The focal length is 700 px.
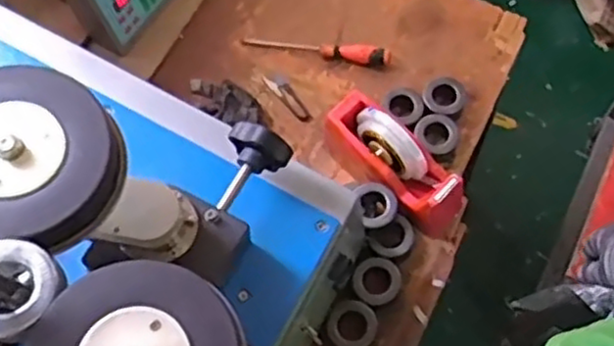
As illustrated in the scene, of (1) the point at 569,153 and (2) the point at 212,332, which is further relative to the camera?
(1) the point at 569,153

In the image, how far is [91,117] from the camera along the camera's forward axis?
1.735ft

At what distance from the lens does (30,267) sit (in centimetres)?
49.2

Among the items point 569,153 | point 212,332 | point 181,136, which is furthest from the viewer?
point 569,153

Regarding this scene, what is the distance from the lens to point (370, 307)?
2.820 ft

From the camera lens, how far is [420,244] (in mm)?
912

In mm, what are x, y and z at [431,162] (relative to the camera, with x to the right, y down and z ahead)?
(161, -14, 888)

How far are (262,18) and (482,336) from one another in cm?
80.8

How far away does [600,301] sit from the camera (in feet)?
2.67

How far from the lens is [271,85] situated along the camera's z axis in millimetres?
1027

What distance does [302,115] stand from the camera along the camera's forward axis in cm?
101.2

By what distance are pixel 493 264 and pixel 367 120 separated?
0.85 m

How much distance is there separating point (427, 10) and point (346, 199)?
1.397 ft

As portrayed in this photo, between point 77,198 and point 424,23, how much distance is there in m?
0.68

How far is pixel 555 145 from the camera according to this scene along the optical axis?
1.64 metres

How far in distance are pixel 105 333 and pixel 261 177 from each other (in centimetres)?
29.8

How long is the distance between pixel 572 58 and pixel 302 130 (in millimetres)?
1021

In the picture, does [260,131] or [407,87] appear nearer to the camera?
[260,131]

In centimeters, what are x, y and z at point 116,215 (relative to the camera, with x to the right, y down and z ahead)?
(-15.6, 3.4, 60.5)

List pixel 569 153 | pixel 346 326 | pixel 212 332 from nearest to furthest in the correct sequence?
pixel 212 332 → pixel 346 326 → pixel 569 153

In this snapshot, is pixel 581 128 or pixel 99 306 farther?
pixel 581 128

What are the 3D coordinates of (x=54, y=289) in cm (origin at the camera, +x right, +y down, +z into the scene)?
(-16.5, 7.6, 49.1)

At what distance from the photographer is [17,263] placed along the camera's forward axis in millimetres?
491
